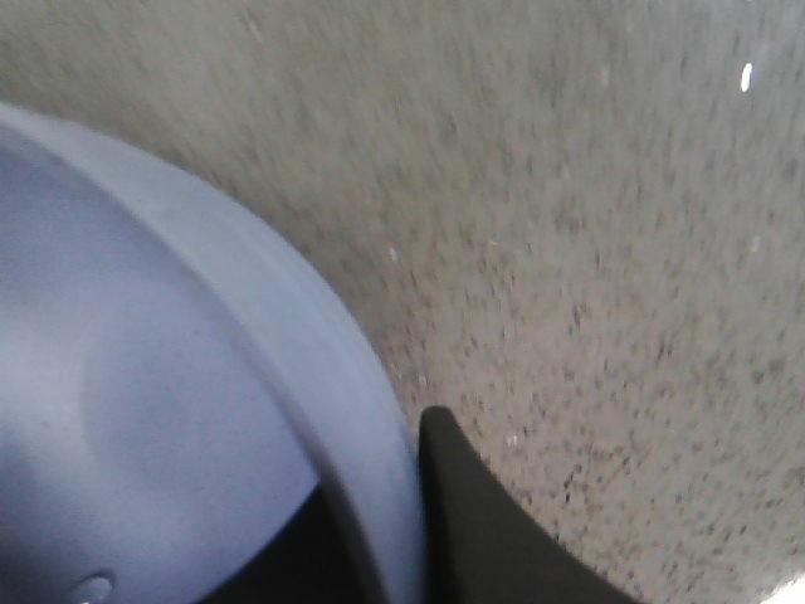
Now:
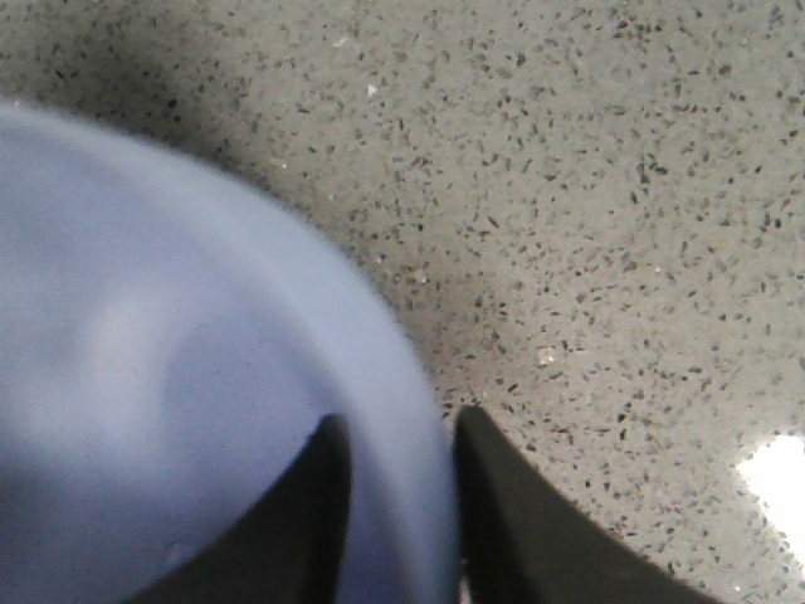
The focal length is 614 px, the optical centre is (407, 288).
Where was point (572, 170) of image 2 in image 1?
[529, 306]
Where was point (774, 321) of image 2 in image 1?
[671, 415]
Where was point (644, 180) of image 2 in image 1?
[578, 314]
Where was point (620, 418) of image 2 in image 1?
[565, 485]
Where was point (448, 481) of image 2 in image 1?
moved
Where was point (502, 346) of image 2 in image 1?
[480, 430]
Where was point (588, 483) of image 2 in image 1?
hidden
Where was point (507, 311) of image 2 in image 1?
[484, 404]
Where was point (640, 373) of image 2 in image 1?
[579, 451]
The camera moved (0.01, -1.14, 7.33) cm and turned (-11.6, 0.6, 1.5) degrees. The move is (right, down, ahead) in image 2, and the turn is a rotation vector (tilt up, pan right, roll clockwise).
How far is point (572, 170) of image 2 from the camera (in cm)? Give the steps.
Match in image 1: (529, 306)
Lens distortion: small
With the camera's turn undone = (529, 306) rotated by (11.6, -0.6, -1.5) degrees = (523, 178)
Shift in x = 523 - 572 = -49 px
Pixels from centre = 523 - 407 = 116 px
Depth = (focal length * move right - pixels from centre * move ahead) / shift = (614 * 0.01 - 116 * 7.33) / (-49) = (6.14 - 850.28) / (-49) = -844.14 / (-49) = 17.2 cm
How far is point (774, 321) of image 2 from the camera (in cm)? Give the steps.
Match in image 1: (671, 415)
Lens distortion: small
With the camera's turn undone = (671, 415) rotated by (11.6, -0.6, -1.5) degrees = (660, 282)
Shift in x = 660 - 774 = -114 px
Pixels from centre = 660 - 407 = 253 px
Depth = (focal length * move right - pixels from centre * move ahead) / shift = (614 * 0.01 - 253 * 7.33) / (-114) = (6.14 - 1854.49) / (-114) = -1848.35 / (-114) = 16.2 cm
